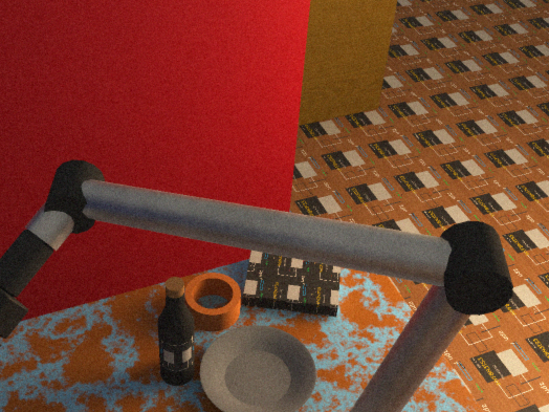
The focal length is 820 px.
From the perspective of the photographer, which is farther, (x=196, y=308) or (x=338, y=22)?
(x=338, y=22)

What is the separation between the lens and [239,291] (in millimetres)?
1535

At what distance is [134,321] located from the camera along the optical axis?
1530mm

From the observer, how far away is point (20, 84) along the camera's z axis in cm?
156.2

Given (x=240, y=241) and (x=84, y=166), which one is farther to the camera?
(x=84, y=166)

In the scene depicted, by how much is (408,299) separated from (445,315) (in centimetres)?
160.6

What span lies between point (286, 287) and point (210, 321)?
16.8 cm

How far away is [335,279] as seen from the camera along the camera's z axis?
1.599 meters

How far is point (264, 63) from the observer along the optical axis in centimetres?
177.0

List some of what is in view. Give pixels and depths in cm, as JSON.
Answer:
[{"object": "bottle", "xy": [176, 335], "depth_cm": 133.8}, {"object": "plate", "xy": [258, 373], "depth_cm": 145.5}, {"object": "book", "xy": [291, 284], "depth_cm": 158.2}]

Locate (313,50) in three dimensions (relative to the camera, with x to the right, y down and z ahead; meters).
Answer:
(0.136, -0.538, 2.833)

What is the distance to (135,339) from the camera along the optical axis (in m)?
1.500

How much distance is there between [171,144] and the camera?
181.1 centimetres

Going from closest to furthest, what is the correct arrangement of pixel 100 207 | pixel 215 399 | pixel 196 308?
pixel 100 207
pixel 215 399
pixel 196 308

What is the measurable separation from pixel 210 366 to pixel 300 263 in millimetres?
295

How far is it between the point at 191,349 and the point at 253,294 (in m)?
0.213

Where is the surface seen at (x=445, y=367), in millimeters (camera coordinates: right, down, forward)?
(312, 294, 1495)

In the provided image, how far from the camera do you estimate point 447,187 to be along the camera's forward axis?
2836mm
